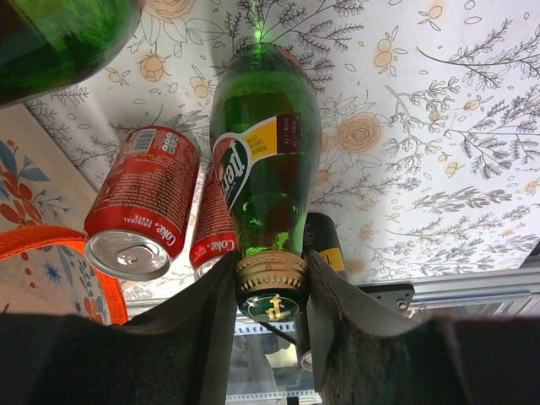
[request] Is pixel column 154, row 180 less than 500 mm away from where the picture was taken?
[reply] yes
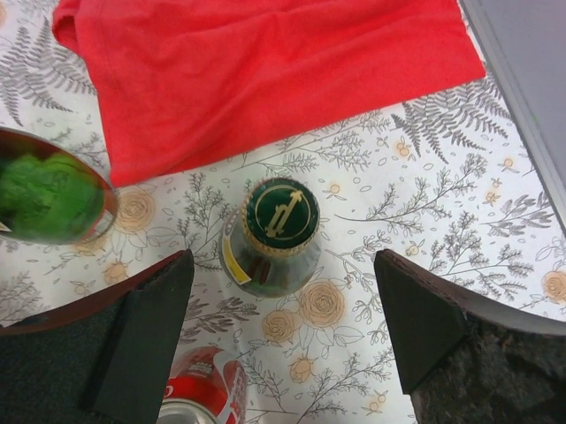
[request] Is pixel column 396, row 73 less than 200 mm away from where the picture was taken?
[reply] no
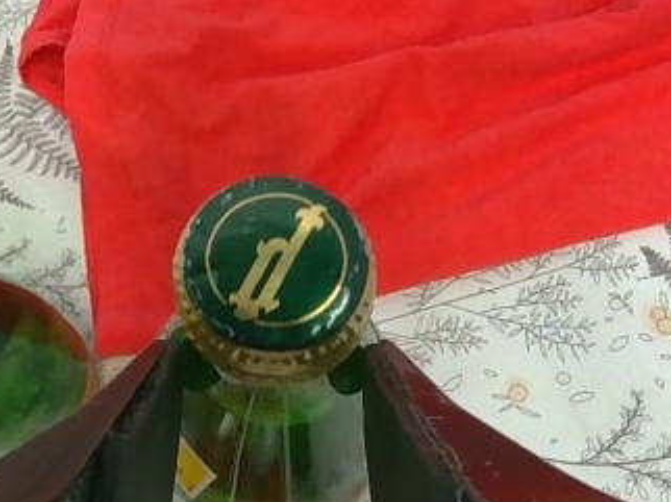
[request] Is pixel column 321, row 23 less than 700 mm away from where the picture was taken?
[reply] yes
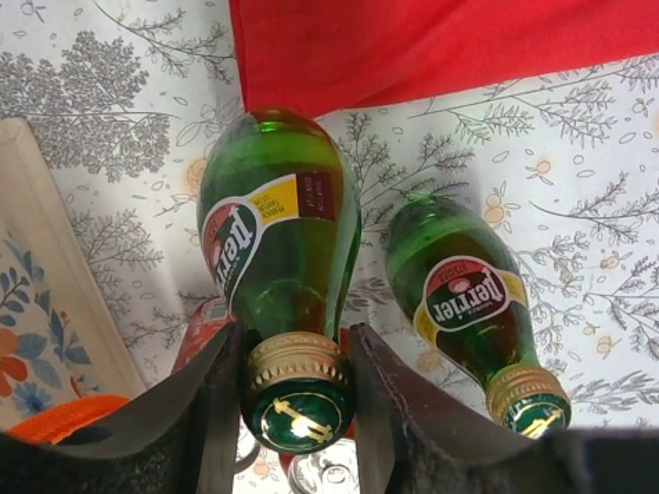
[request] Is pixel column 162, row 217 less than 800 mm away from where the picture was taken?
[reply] yes
